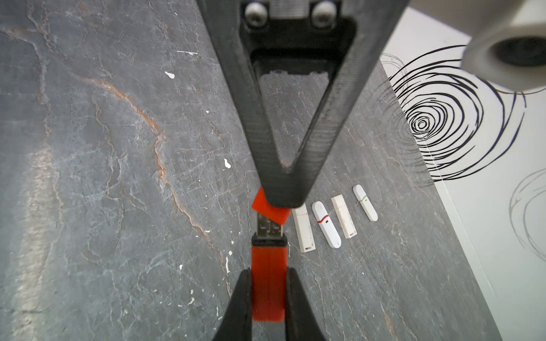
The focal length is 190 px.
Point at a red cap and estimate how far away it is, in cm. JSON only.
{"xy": [270, 211], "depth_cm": 8.5}
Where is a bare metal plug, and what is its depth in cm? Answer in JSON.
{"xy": [269, 229], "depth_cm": 8.9}
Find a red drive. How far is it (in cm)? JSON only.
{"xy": [268, 295], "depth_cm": 7.4}
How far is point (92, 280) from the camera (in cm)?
13.8
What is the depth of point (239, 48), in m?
0.06
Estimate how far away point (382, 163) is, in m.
0.38
